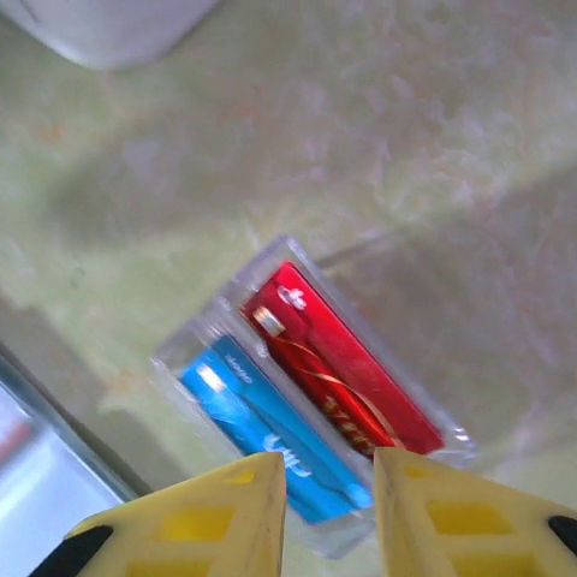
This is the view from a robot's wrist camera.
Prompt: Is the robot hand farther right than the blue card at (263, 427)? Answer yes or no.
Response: yes

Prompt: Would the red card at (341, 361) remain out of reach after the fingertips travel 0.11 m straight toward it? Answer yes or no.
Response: no

